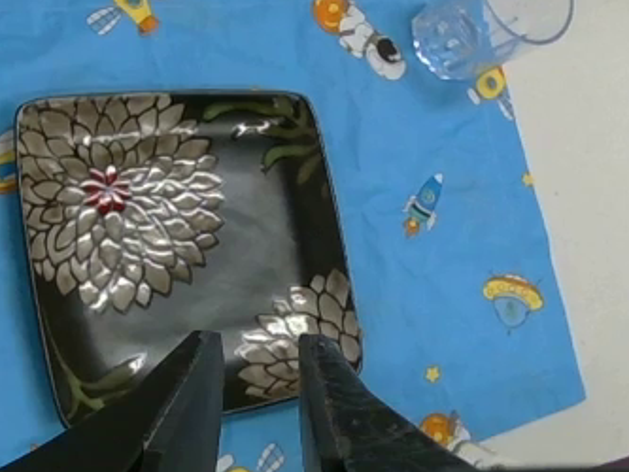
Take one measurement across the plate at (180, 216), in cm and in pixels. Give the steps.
Real size ≈ 19.0 cm
Edges: (32, 269), (338, 227)
Size in pixels = √((338 - 32)² + (269 - 227)²) = 309 px
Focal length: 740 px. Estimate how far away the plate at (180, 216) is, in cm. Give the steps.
Depth = focal length · real size / size in pixels = 740 · 19.0 / 309 = 45.5 cm
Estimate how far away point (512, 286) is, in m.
0.557
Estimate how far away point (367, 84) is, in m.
0.529
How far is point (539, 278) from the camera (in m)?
0.569
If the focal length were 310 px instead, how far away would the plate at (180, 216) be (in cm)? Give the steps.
Depth = focal length · real size / size in pixels = 310 · 19.0 / 309 = 19.1 cm
